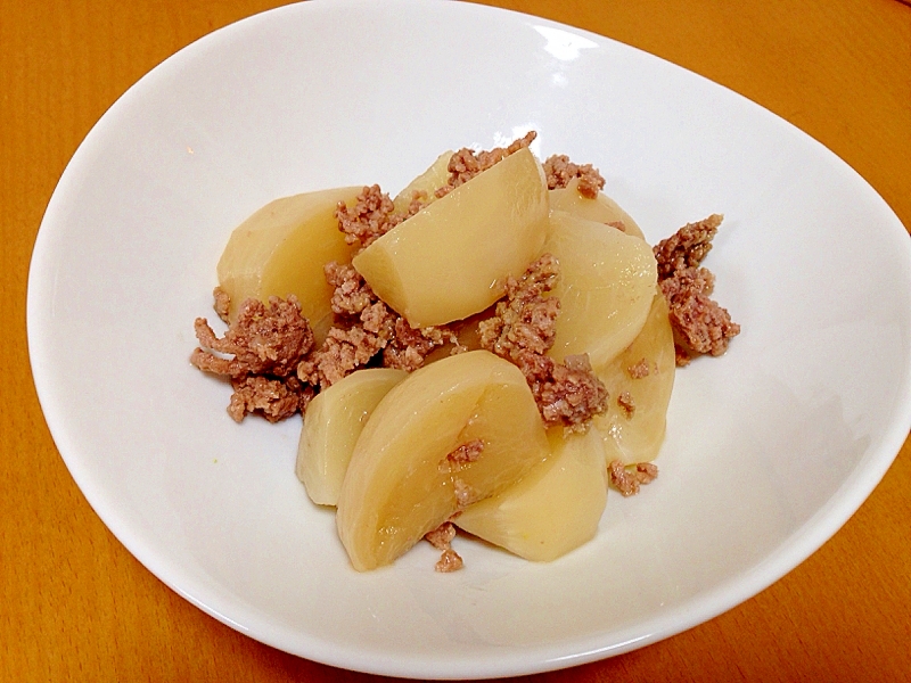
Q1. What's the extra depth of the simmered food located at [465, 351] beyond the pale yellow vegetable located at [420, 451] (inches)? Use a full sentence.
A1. In this image, the simmered food located at [465, 351] is behind the pale yellow vegetable located at [420, 451] by roughly 1.4 in.

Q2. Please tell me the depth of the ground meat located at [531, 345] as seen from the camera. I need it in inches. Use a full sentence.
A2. The distance from the camera to the ground meat located at [531, 345] is 9.5 in.

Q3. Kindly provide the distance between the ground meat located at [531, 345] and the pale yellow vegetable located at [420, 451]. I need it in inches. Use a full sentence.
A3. The distance from the ground meat located at [531, 345] to the pale yellow vegetable located at [420, 451] is 1.5 in.

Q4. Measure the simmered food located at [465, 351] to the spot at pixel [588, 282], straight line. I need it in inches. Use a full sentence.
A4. The segment joining the simmered food located at [465, 351] and the spot at pixel [588, 282] has a length of 1.4 in.

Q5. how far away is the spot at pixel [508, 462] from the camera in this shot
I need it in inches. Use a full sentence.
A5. The z-distance from the camera to the spot at pixel [508, 462] is 9.2 in.

